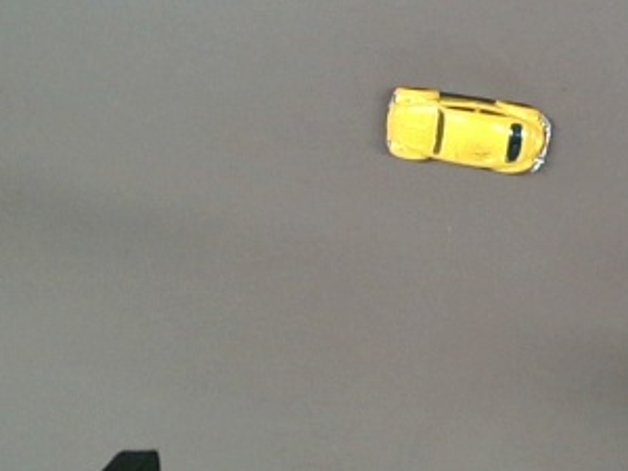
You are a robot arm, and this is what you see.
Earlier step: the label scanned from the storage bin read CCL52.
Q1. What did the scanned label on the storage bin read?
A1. The storage bin's label read CCL52.

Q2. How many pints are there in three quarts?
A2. There are six pints in three quarts.

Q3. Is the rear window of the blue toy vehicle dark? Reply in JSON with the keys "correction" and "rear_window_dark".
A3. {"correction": "The toy vehicle is yellow, not blue.", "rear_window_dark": true}

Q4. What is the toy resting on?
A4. On a plain grey surface.

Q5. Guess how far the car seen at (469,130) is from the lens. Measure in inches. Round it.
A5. 20 inches

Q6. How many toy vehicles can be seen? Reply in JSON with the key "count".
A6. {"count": 1}

